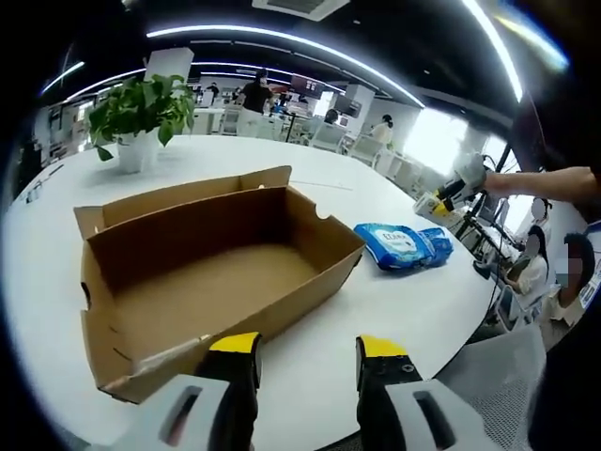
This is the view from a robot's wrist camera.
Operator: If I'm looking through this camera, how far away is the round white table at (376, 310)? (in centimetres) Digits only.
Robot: 27.0
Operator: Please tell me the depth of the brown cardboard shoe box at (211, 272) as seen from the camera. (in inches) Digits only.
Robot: 9.3
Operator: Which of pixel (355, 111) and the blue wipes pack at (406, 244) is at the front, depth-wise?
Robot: blue wipes pack at (406, 244)
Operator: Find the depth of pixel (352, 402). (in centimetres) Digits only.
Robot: 15.7
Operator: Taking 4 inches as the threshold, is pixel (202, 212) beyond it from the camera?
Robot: Yes.
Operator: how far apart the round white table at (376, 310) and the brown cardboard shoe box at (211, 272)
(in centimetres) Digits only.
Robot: 23.7
